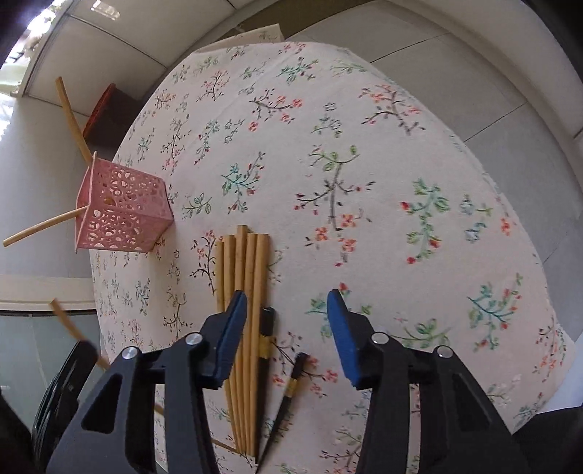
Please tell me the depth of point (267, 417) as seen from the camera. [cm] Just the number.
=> 15.7
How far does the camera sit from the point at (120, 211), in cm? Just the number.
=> 16.4
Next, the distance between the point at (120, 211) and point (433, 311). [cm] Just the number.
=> 26.1
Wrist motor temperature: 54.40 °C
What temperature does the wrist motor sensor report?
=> The wrist motor temperature is 54.40 °C.
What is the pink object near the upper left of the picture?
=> It is a pink box-shaped container with small holes in its sides.
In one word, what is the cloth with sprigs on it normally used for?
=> Covering
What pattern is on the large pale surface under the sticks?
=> It has a print of leafy sprigs with small flowers or berries.
